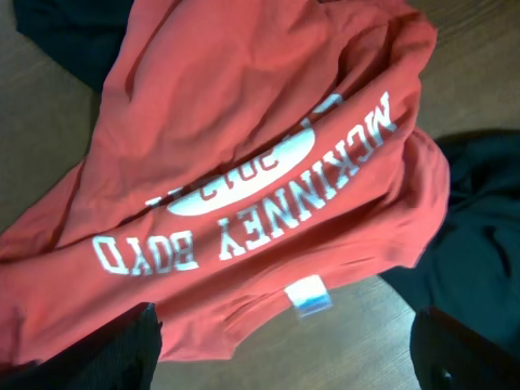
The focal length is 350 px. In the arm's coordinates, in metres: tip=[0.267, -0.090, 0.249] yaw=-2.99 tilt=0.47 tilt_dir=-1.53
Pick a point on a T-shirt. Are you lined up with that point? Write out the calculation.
T-shirt: pixel (260, 179)
Spot straight below the gripper: (272, 241)
Gap right in the picture ≈ -0.011 m
Gap up in the picture ≈ 0.057 m
Picture right, in the arm's axes = (cos(yaw), sin(yaw)) = (cos(-2.99), sin(-2.99)) = (-0.989, -0.151)
Picture up, in the arm's axes = (-sin(yaw), cos(yaw)) = (0.151, -0.989)
Move = gap right × picture right + gap up × picture up = -0.011 × (-0.989, -0.151) + 0.057 × (0.151, -0.989) = (0.019, -0.055) m
Goal = tip + move = (0.267, -0.090) + (0.019, -0.055) = (0.286, -0.145) m
Distance to move = √(0.019² + (-0.055)²) = 0.058 m
Lined up (within 0.02 m)? 0.058 ≥ 0.02, so no
